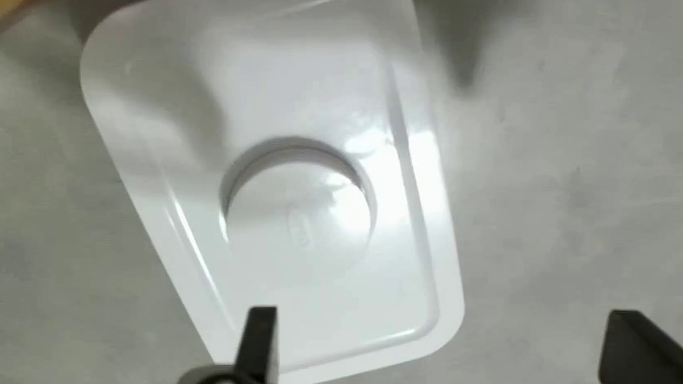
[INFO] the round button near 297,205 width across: 49 mm
